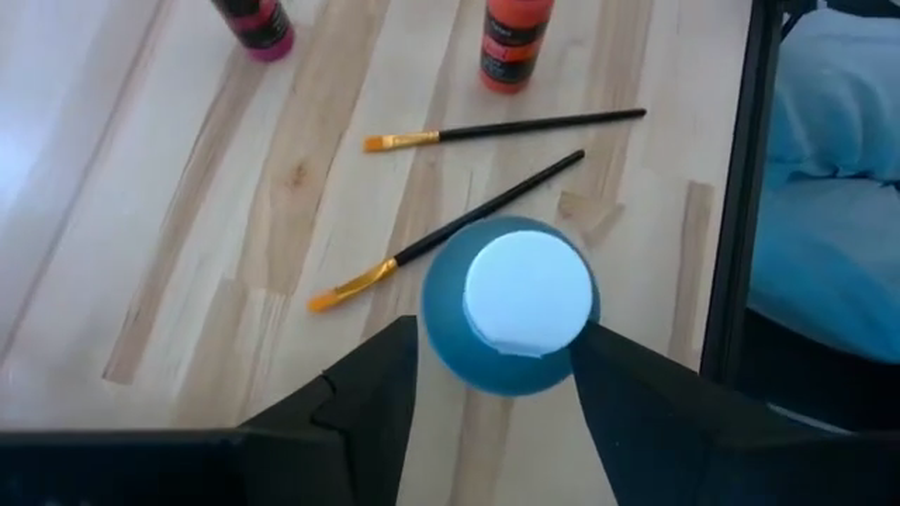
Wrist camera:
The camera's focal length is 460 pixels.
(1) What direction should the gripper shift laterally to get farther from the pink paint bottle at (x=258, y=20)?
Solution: right
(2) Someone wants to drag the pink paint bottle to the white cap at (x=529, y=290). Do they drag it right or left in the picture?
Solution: right
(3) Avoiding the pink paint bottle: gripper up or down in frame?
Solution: down
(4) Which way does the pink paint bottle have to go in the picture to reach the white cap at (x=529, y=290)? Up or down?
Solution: down
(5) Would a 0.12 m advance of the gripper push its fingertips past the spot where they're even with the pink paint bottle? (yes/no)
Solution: no
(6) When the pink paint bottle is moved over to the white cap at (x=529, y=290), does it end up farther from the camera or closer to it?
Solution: closer
